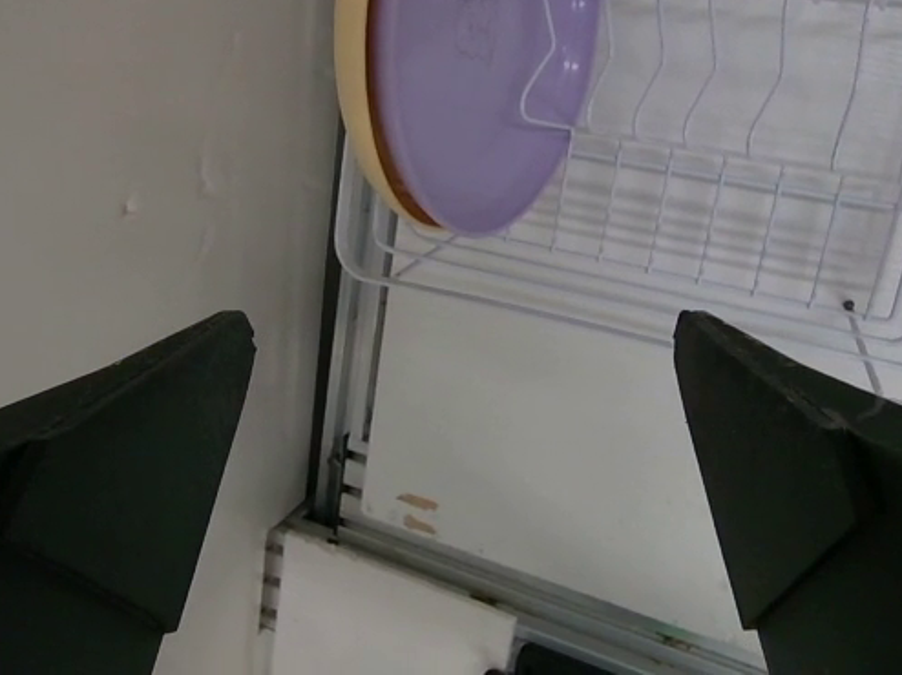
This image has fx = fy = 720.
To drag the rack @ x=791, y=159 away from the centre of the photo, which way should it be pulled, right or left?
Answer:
Right.
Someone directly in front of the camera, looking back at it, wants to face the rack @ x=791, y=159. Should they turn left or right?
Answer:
Left.
